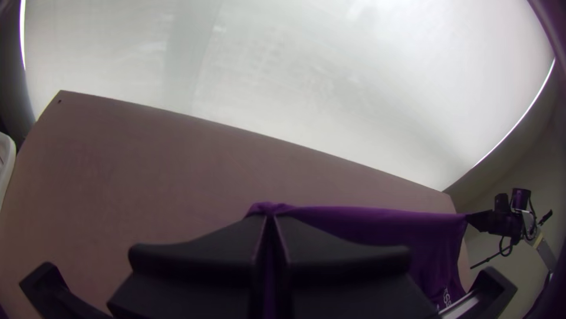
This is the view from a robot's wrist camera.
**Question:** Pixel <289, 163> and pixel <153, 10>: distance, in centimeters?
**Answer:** 34 centimeters.

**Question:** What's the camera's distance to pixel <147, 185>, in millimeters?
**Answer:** 191 millimeters.

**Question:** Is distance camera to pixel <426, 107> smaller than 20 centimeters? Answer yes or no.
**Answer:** No.

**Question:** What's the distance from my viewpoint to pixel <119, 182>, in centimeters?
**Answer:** 18 centimeters.

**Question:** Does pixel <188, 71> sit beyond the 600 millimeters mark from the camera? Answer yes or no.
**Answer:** No.

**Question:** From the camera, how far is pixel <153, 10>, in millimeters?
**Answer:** 222 millimeters.

